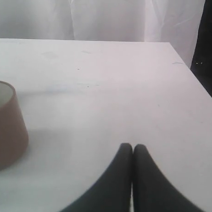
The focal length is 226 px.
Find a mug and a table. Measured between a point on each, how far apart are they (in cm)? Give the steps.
Mug: at (2, 126), depth: about 26.9 cm
Table: at (124, 91), depth: about 47.7 cm
Offset across the image: about 14.5 cm
Depth offset = 47.7 - 26.9 = 20.8 cm
Distance = sqrt(offset across the image^2 + depth offset^2) = sqrt(14.5^2 + 20.8^2) = 25.4 cm
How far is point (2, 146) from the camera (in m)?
0.28
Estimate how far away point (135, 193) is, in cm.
7.6
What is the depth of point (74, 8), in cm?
75.1
